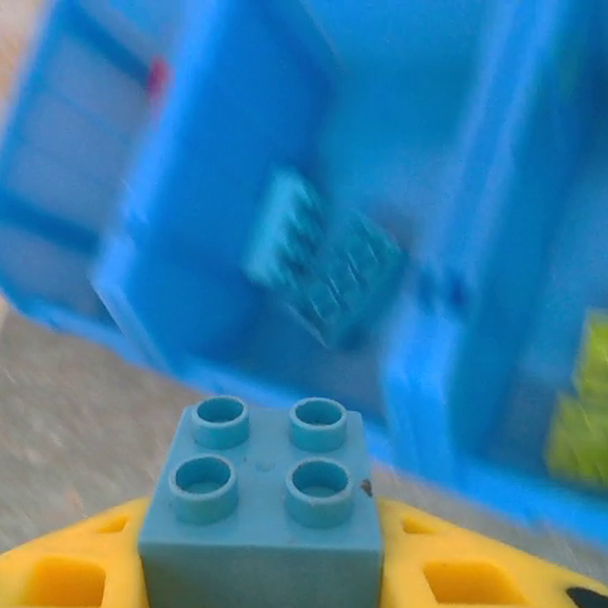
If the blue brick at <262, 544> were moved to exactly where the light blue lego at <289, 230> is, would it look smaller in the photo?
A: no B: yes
B: yes
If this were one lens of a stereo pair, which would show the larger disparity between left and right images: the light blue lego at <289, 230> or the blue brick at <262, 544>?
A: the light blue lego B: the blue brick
B: the blue brick
